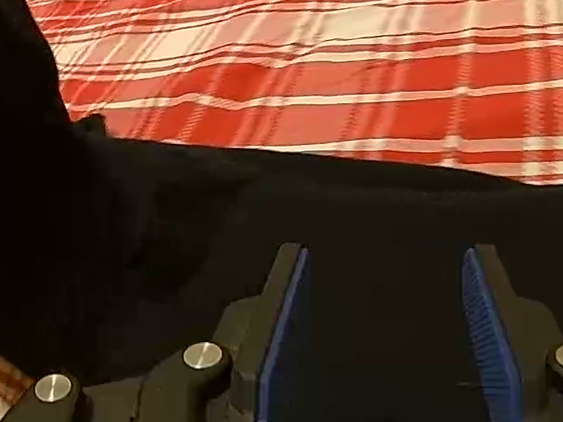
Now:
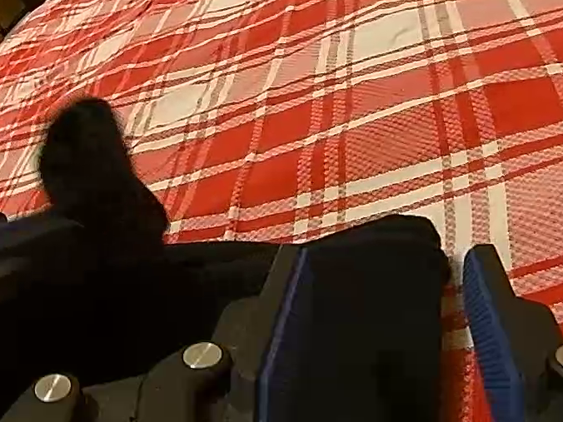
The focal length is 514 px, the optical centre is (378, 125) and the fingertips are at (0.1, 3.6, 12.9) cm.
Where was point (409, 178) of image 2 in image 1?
out of view
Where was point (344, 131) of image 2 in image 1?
out of view
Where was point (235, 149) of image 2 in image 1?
[440, 79]
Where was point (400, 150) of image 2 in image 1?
out of view
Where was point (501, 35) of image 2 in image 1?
out of view
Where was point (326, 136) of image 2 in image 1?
[551, 86]
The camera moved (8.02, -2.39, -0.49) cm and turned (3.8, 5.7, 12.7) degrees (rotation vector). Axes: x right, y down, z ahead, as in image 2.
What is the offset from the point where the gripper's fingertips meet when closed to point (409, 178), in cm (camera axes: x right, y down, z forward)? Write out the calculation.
Match in image 1: out of view, so can't triangulate
Depth by eye ≈ 21.0 cm
Right of the camera = (x − centre x) × depth / focal length = (409 − 378) × 21.0 / 514 = 1.3 cm
Down from the camera = (y − centre y) × depth / focal length = (178 − 125) × 21.0 / 514 = 2.2 cm
From the fingertips = (right, down, depth) − fingertips = (1.3, 2.2, 21.0) − (0.1, 3.6, 12.9) = (1.2, -1.4, 8.1) cm
Between the fingers? no
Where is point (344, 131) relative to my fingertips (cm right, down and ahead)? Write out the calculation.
Match in image 1: out of view, so can't triangulate
Depth by eye ≈ 24.7 cm
Right of the camera = (x − centre x) × depth / focal length = (344 − 378) × 24.7 / 514 = -1.6 cm
Down from the camera = (y − centre y) × depth / focal length = (131 − 125) × 24.7 / 514 = 0.3 cm
From the fingertips = (right, down, depth) − fingertips = (-1.6, 0.3, 24.7) − (0.1, 3.6, 12.9) = (-1.7, -3.3, 11.8) cm
Between the fingers? no
